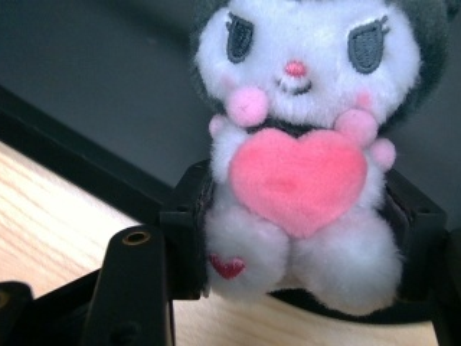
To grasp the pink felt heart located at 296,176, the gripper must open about 25 millimetres.
